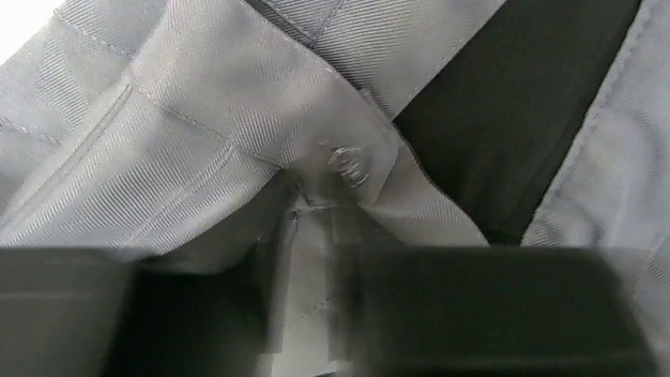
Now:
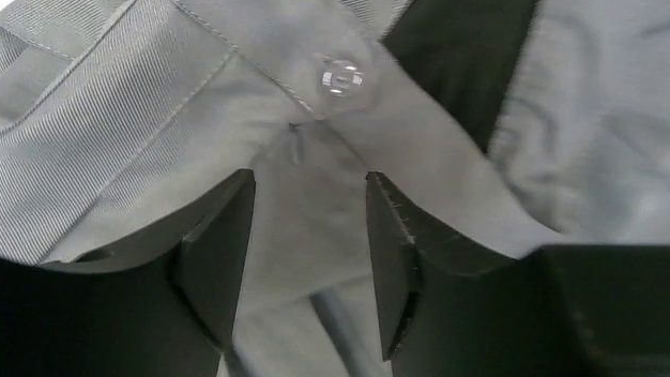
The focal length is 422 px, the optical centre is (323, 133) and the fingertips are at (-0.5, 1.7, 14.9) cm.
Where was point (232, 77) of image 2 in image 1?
[232, 170]
